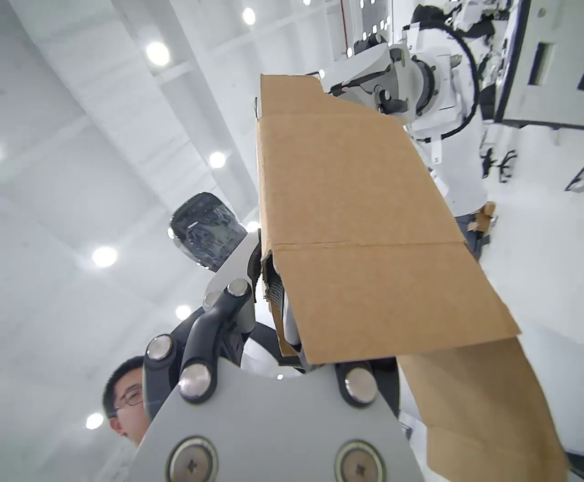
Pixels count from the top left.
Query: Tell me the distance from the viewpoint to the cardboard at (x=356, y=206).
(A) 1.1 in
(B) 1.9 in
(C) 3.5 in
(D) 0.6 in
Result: C
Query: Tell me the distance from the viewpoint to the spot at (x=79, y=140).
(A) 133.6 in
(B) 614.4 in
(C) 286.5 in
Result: A
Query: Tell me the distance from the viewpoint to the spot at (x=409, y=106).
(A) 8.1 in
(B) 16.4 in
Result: A
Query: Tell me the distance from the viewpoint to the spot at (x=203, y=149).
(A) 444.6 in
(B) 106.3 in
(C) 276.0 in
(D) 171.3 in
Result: D
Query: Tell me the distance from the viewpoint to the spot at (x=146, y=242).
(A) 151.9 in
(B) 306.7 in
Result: A
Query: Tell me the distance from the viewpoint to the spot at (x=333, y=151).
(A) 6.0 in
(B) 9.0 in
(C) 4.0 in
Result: C
